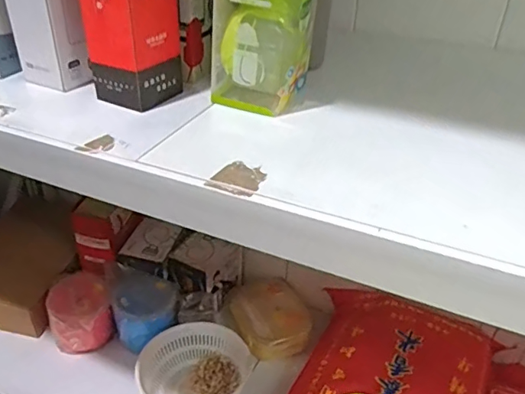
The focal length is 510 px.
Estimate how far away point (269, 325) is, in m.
1.023
